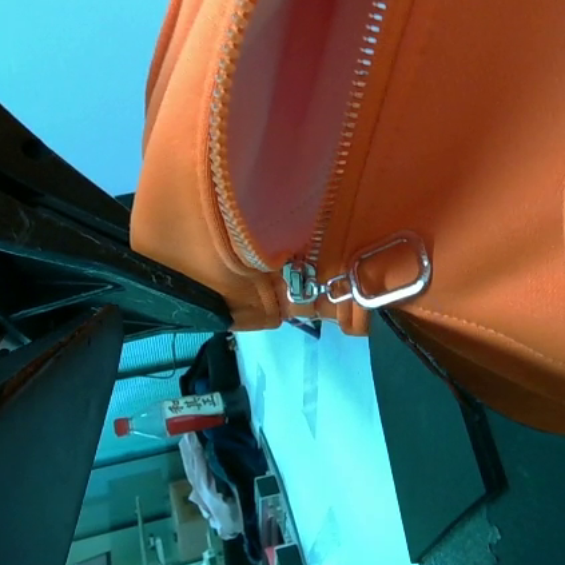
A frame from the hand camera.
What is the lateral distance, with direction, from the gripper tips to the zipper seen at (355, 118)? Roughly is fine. Right 1 in.
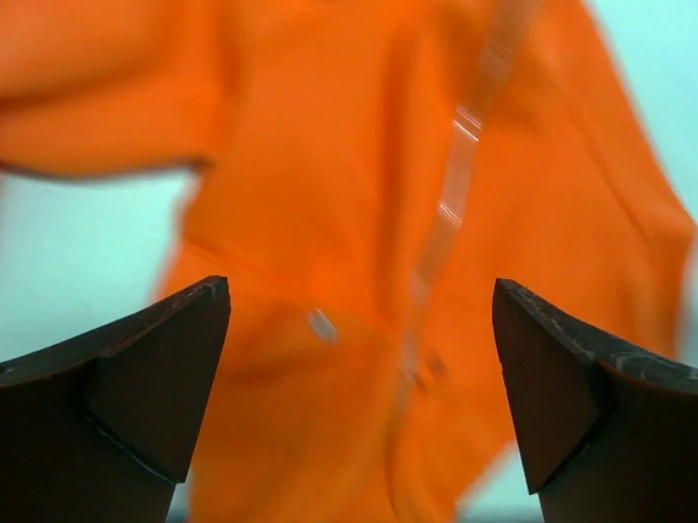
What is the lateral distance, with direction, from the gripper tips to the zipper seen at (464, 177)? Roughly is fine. Right 3 in.
